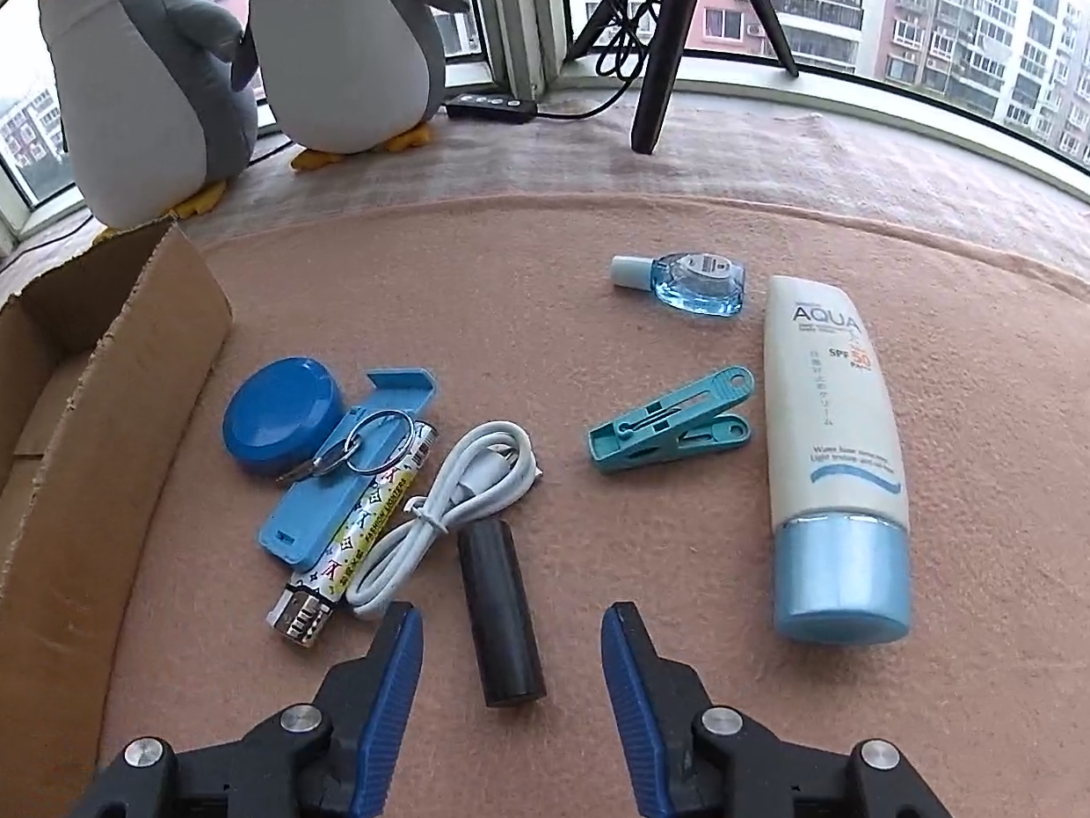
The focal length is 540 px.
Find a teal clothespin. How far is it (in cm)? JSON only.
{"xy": [690, 423], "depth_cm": 15.9}
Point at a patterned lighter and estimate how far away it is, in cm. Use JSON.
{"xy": [309, 597], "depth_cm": 15.2}
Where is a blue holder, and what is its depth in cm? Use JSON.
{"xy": [299, 530], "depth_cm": 16.5}
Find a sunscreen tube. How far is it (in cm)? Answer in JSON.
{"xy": [841, 586], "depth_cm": 11.8}
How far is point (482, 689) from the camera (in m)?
0.146
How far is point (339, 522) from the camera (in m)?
0.163
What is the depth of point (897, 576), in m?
0.118
